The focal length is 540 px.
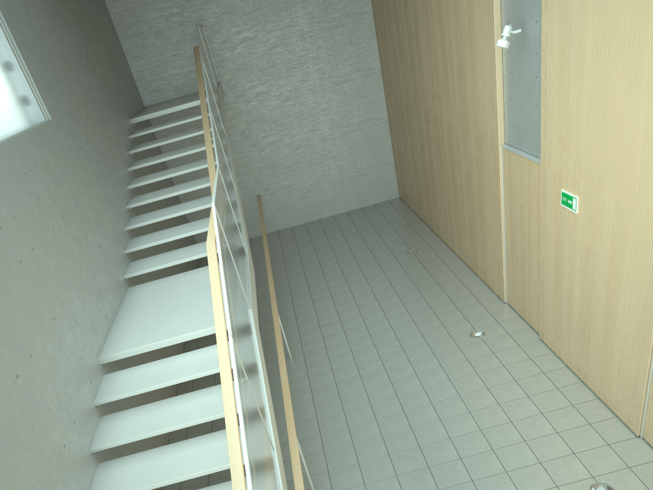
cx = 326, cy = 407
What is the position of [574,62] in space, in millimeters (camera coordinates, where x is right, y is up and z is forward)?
(2018, 2802, 4401)

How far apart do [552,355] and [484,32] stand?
358 cm

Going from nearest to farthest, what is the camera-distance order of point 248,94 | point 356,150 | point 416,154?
point 416,154
point 248,94
point 356,150

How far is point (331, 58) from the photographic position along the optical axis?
10.6 meters

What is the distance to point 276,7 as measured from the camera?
32.8 feet

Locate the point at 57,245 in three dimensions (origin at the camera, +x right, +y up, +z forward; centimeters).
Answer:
(-248, 149, 499)

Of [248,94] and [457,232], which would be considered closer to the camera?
[457,232]

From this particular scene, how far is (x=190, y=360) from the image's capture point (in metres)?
5.07

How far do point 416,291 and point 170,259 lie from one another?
145 inches

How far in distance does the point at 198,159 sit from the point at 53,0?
14.9ft

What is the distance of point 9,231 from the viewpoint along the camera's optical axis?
421cm

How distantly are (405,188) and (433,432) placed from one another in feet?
24.9

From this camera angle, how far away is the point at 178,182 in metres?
11.4

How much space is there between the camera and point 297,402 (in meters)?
6.67

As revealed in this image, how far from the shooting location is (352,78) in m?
10.8

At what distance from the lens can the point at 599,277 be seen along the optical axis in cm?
489

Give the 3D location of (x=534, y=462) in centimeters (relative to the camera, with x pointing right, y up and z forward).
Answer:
(193, -52, 502)

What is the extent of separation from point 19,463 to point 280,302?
611 cm

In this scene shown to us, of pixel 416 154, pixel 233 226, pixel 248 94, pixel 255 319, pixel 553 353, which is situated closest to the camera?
pixel 255 319

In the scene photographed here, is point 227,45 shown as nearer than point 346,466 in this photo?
No

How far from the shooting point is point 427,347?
700 cm

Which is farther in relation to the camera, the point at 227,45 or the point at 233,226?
the point at 227,45

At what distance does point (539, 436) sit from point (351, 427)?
6.41 ft
